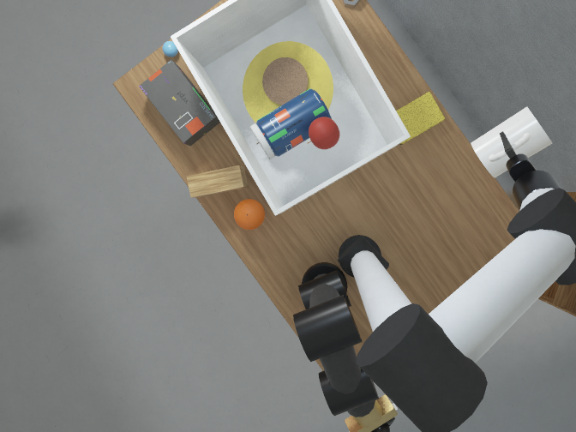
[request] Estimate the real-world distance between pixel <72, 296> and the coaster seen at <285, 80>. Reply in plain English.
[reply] The direct distance between pixel <72, 296> and the coaster seen at <285, 80> works out to 133.8 centimeters.
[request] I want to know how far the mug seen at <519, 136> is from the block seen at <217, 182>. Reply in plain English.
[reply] The estimated distance from the block seen at <217, 182> to the mug seen at <519, 136> is 62.4 centimeters.
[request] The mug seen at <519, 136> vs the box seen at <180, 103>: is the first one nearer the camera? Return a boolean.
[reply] True
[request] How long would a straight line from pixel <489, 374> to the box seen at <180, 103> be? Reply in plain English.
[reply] The vector from pixel <489, 374> to the box seen at <180, 103> has a length of 150.9 centimeters.
